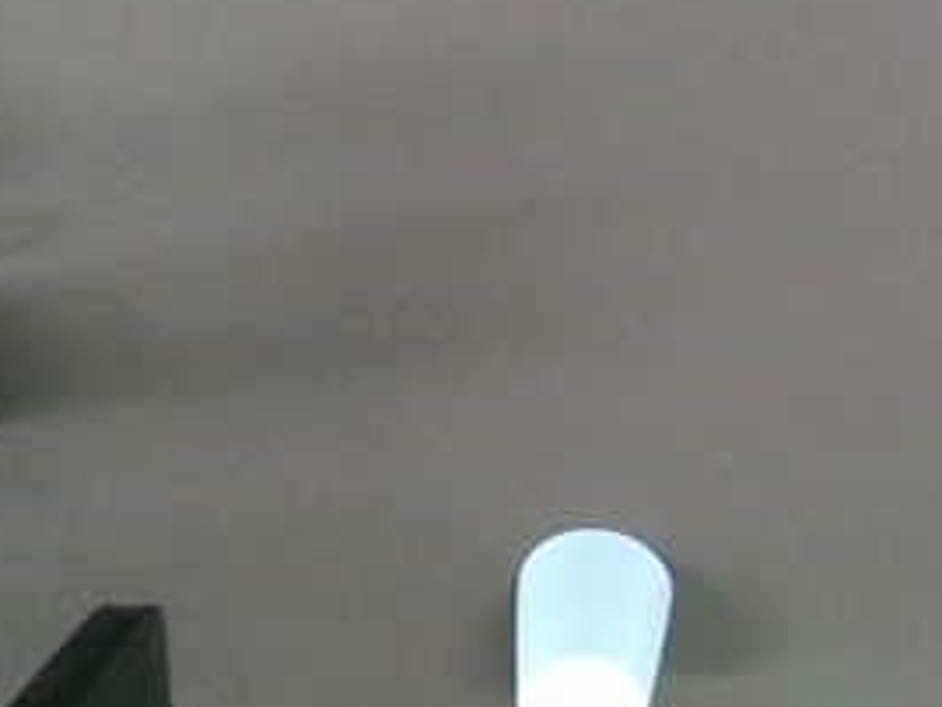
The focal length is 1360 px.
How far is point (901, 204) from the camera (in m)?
0.591
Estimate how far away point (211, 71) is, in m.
0.578
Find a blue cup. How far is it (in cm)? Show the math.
Pixel: (590, 642)
Edges: (513, 645), (667, 645)
Size in the image = 667 - 513 = 154 px
True size ≈ 7.1 cm
Distance = focal length × true size / size in the image = 1360 × 7.1 / 154 = 62.7 cm
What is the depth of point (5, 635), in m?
0.695
